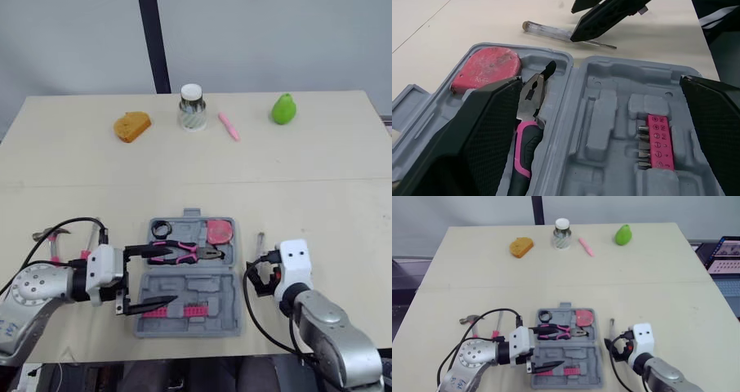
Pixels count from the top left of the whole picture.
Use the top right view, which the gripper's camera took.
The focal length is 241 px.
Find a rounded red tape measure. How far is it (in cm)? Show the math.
Pixel: (485, 66)
Opposite edges: (455, 77), (518, 56)
Size in the image = √((518 - 455)² + (77 - 56)²) = 66 px
Physical size ≈ 6.5 cm
Depth = focal length · physical size / size in the image = 241 · 6.5 / 66 = 23.7 cm
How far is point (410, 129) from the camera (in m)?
0.206
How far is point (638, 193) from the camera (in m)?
0.164
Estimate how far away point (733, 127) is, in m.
0.068
